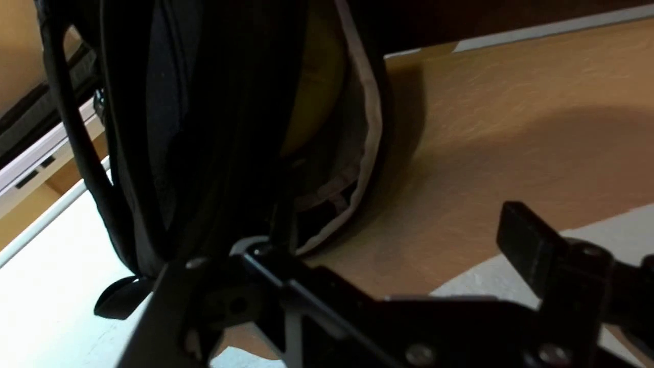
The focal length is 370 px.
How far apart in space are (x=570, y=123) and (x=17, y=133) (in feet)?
7.25

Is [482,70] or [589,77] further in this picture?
[482,70]

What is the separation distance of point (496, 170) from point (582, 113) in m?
0.06

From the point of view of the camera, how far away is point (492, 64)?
1.036 feet

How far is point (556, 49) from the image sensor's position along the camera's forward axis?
287 millimetres

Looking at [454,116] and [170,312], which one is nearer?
[170,312]

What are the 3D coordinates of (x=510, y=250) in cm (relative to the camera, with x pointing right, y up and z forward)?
(7.4, -2.7, 15.3)

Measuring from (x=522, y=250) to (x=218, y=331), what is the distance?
0.11m

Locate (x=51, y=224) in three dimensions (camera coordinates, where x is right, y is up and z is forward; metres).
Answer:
(-0.515, -0.073, 0.695)

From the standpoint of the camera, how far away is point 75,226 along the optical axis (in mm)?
625

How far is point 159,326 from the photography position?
0.08 m

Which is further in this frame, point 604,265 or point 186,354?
point 604,265

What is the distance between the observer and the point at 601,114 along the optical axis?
0.758 ft

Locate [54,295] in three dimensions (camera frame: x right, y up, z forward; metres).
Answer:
(-0.360, -0.144, 0.491)

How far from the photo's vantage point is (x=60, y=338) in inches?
16.13

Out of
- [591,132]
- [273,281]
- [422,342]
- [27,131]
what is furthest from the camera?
[27,131]

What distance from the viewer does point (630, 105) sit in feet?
0.74

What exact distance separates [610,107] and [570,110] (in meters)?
0.02

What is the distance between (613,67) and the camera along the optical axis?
249 millimetres

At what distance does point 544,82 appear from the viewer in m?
0.27

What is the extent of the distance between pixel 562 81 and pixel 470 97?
63mm

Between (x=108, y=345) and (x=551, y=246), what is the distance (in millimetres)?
392

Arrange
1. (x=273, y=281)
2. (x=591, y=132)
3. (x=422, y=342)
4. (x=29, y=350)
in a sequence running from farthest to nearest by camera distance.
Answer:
(x=29, y=350), (x=591, y=132), (x=273, y=281), (x=422, y=342)
